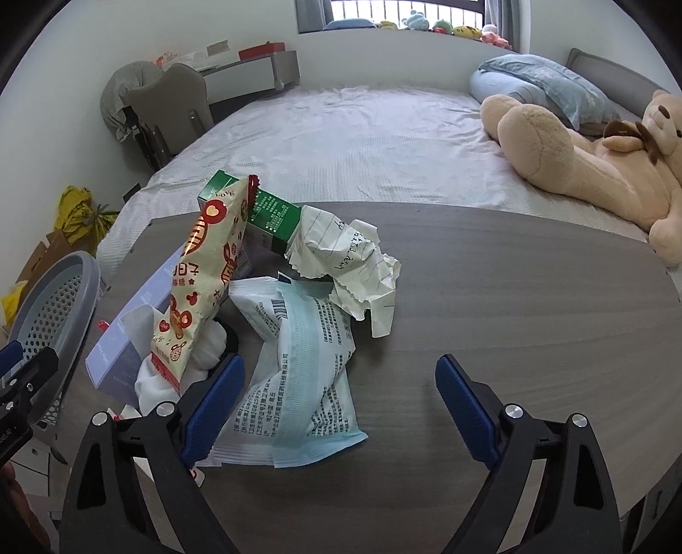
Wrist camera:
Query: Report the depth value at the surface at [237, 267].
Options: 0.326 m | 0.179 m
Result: 0.179 m
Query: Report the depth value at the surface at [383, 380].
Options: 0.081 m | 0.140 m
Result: 0.140 m
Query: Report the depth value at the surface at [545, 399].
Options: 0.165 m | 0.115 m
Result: 0.115 m
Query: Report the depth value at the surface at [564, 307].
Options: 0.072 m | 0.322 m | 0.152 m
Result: 0.152 m
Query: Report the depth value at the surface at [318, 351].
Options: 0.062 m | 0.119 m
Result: 0.119 m
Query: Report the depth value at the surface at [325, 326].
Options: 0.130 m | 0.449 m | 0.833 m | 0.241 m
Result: 0.130 m
